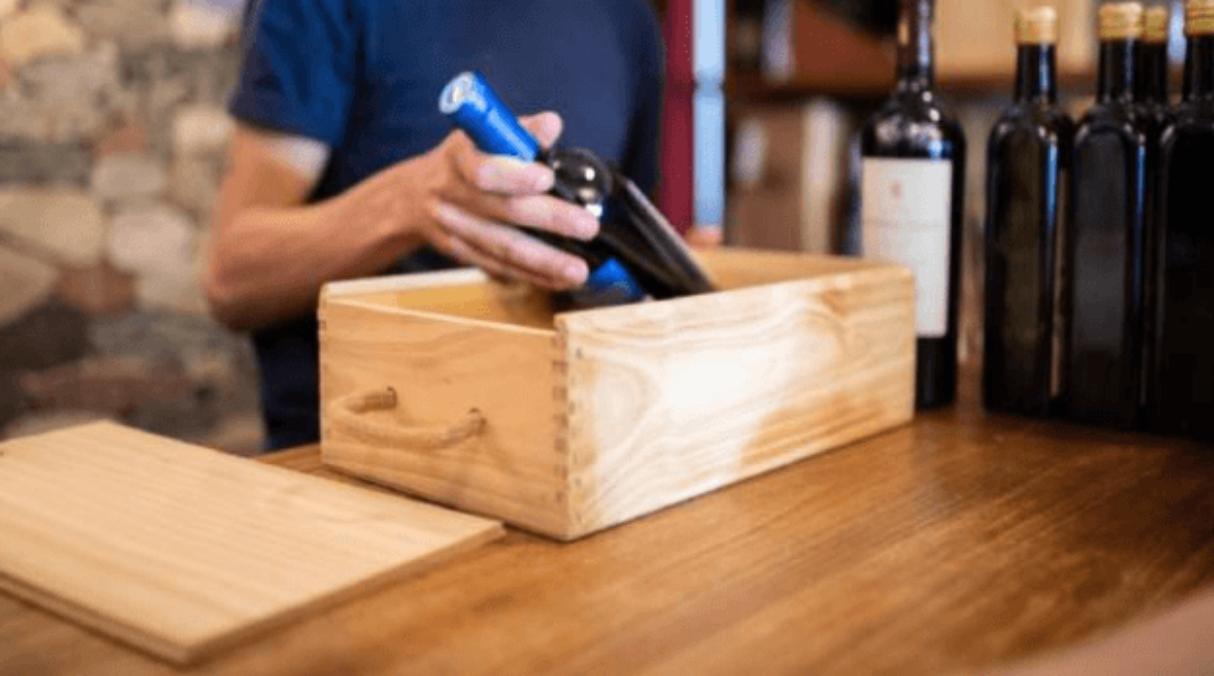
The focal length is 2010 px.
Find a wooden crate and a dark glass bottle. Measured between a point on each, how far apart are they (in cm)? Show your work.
Wooden crate: at (607, 383), depth ≈ 116.4 cm
Dark glass bottle: at (1026, 232), depth ≈ 145.0 cm
Offset in the image plane ≈ 31.9 cm
Depth offset = 145.0 - 116.4 = 28.6 cm
Distance = sqrt(offset in the image plane^2 + depth offset^2) = sqrt(31.9^2 + 28.6^2) = 42.8 cm
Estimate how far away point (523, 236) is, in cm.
134.9
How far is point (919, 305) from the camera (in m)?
1.49
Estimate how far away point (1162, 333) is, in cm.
138.1
